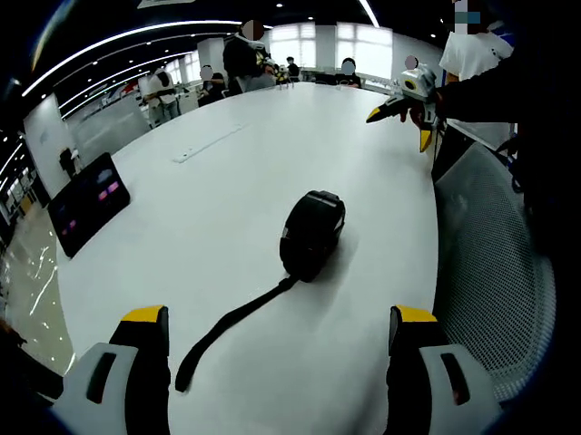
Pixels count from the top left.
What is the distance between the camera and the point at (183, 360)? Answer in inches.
Roughly 5.5in from the viewpoint.
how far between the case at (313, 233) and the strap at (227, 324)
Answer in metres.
I get 0.130m.
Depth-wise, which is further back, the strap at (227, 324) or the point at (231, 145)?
The point at (231, 145) is farther.
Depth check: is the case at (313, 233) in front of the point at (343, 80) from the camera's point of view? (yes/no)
yes
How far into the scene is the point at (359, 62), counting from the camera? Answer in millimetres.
The point at (359, 62) sits about 3499mm away.
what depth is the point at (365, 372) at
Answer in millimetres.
About 133mm.
